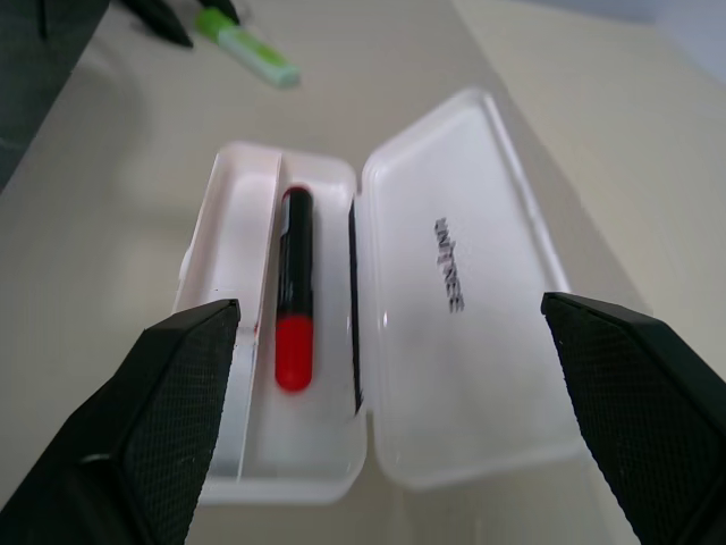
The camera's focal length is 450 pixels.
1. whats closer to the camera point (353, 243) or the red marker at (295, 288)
red marker at (295, 288)
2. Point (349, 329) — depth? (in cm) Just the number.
22.4
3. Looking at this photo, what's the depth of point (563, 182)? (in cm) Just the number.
36.0
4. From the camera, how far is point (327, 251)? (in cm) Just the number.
25.3
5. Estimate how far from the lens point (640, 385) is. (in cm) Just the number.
6.8
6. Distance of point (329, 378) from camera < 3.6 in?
No.
